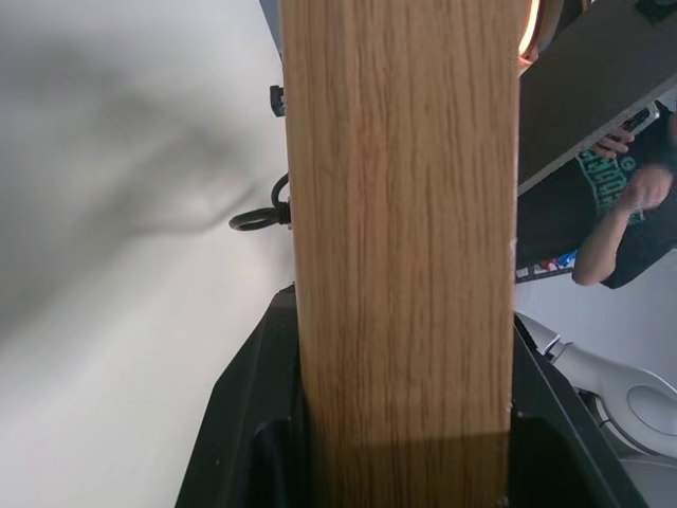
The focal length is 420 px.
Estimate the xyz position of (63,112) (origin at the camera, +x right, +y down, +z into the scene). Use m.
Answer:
(-0.137, -0.074, 0.208)

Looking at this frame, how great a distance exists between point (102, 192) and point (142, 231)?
31 mm

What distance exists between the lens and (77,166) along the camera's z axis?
210 mm

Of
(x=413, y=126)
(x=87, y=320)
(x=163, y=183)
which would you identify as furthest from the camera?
(x=163, y=183)

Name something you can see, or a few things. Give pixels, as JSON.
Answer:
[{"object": "person", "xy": [619, 212]}]

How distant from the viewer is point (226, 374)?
0.223 ft

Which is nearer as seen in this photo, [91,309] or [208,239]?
[91,309]

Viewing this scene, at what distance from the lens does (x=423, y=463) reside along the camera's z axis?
61mm

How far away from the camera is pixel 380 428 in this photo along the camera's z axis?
60 mm

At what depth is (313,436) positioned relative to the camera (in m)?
0.063

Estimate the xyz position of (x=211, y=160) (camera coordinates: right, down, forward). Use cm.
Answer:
(-9.8, -7.7, 32.6)

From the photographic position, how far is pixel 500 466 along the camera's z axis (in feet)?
0.200

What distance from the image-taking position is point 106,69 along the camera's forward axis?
0.239m

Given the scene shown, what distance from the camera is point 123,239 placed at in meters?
0.228

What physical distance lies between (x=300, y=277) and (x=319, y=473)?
1.19 inches

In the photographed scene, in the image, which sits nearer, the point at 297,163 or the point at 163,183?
the point at 297,163

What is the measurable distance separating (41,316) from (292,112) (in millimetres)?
173
